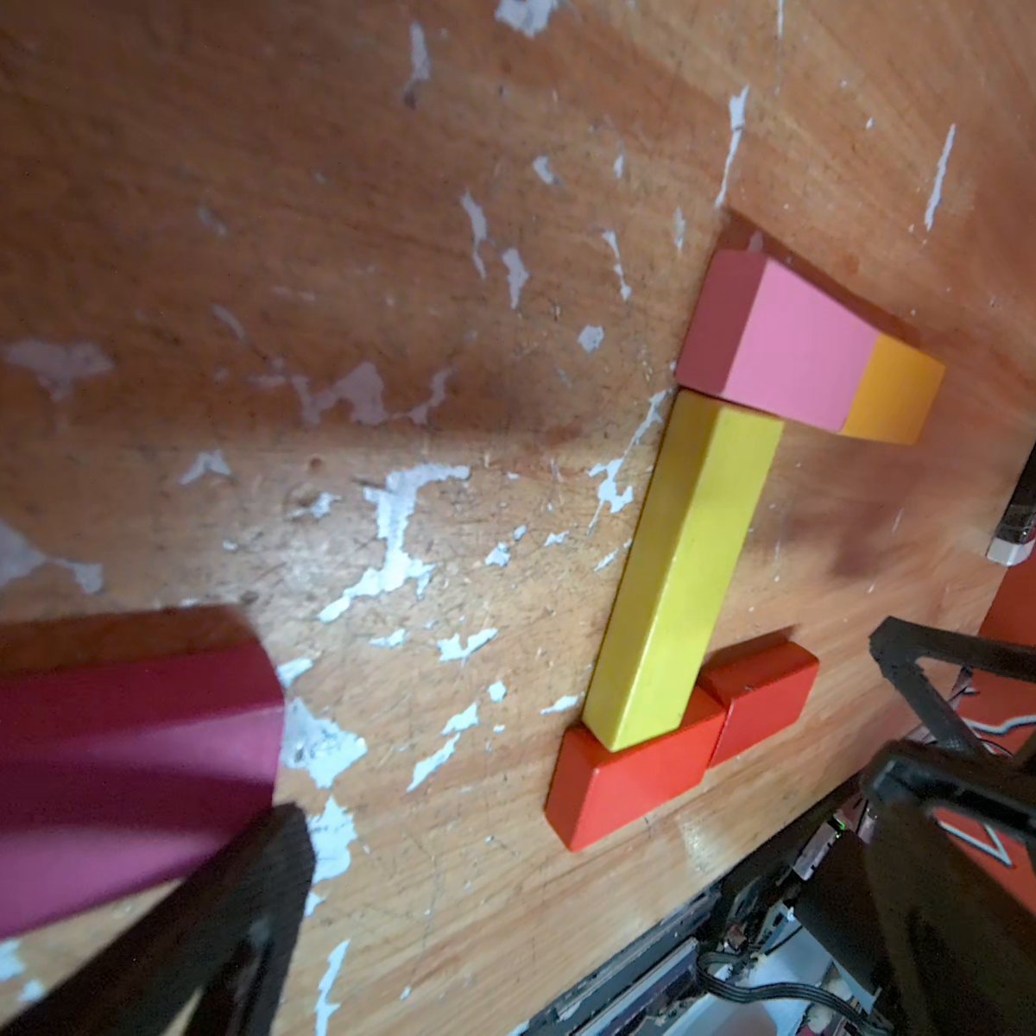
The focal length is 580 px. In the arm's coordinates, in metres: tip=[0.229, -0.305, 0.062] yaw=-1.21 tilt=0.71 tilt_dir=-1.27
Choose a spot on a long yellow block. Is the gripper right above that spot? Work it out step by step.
Long yellow block: pixel (720, 444)
Where the gripper would land: (449, 672)
Error right in the image: about 0.065 m
Error up in the image: about 0.036 m
Image right, in the arm's axes = (cos(yaw), sin(yaw)) = (cos(-1.21), sin(-1.21)) = (0.353, -0.936)
Image up, in the arm's axes = (-sin(yaw), cos(yaw)) = (0.936, 0.353)
Move = error right * image right + error up * image up = 0.065 * (0.353, -0.936) + 0.036 * (0.936, 0.353) = (0.057, -0.048) m
Goal = tip + move = (0.229, -0.305) + (0.057, -0.048) = (0.286, -0.353) m
Distance to move = sqrt(0.057^2 + (-0.048)^2) = 0.075 m
Lined up (within 0.02 m)? 0.075 >= 0.02, so no
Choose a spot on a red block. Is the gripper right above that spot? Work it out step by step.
Red block: pixel (604, 786)
Where the gripper would land: (449, 672)
Error right in the image: about 0.031 m
Error up in the image: about -0.047 m
Image right, in the arm's axes = (cos(yaw), sin(yaw)) = (cos(-1.21), sin(-1.21)) = (0.353, -0.936)
Image up, in the arm's axes = (-sin(yaw), cos(yaw)) = (0.936, 0.353)
Move = error right * image right + error up * image up = 0.031 * (0.353, -0.936) + (-0.047) * (0.936, 0.353) = (-0.033, -0.046) m
Goal = tip + move = (0.229, -0.305) + (-0.033, -0.046) = (0.196, -0.351) m
Distance to move = sqrt((-0.033)^2 + (-0.046)^2) = 0.057 m
Lined up (within 0.02 m)? 0.057 >= 0.02, so no
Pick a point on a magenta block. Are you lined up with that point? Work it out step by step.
Magenta block: pixel (777, 350)
Where the gripper would land: (449, 672)
Error right in the image: about 0.080 m
Error up in the image: about 0.054 m
Image right, in the arm's axes = (cos(yaw), sin(yaw)) = (cos(-1.21), sin(-1.21)) = (0.353, -0.936)
Image up, in the arm's axes = (-sin(yaw), cos(yaw)) = (0.936, 0.353)
Move = error right * image right + error up * image up = 0.080 * (0.353, -0.936) + 0.054 * (0.936, 0.353) = (0.079, -0.056) m
Goal = tip + move = (0.229, -0.305) + (0.079, -0.056) = (0.308, -0.361) m
Distance to move = sqrt(0.079^2 + (-0.056)^2) = 0.097 m
Lined up (within 0.02 m)? 0.097 >= 0.02, so no
